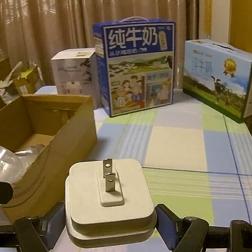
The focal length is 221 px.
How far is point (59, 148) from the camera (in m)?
0.39
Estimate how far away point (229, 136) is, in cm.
55.3
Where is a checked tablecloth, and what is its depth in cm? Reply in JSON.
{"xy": [184, 140], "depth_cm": 55.2}
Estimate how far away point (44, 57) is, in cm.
173.4
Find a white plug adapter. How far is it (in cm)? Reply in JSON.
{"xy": [110, 202], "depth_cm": 12.4}
